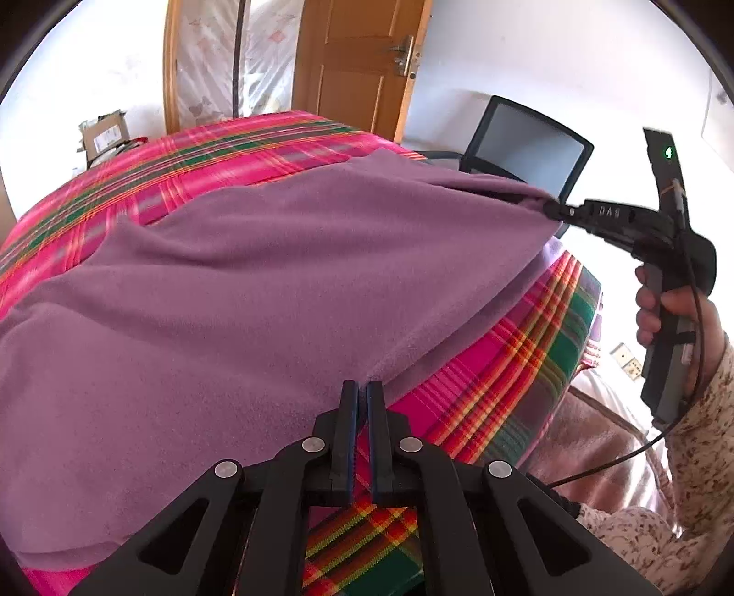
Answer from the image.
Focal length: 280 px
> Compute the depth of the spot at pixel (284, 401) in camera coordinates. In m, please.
About 0.122 meters.
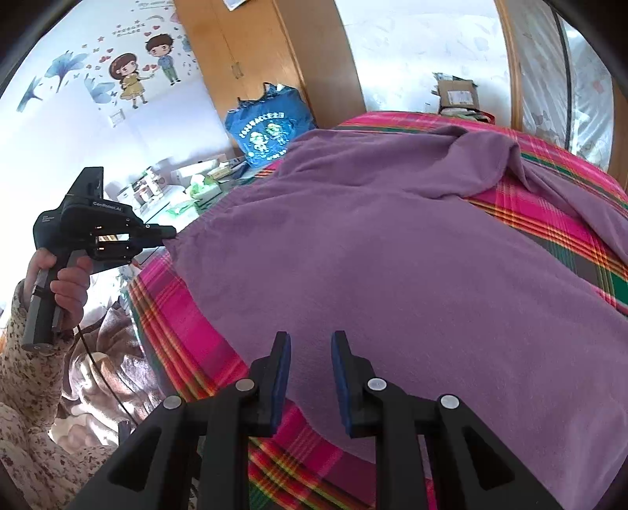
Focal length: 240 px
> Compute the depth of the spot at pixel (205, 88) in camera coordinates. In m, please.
About 1.170 meters.
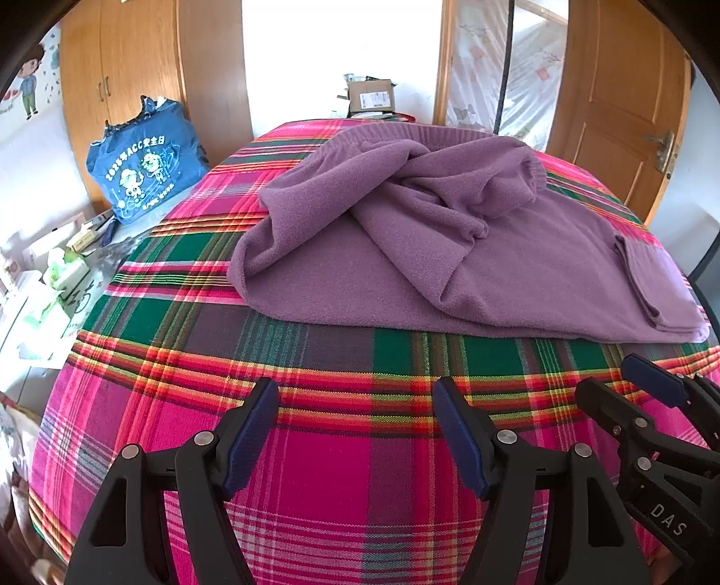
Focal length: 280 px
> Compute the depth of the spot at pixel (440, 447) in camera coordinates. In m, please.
About 0.106 meters.
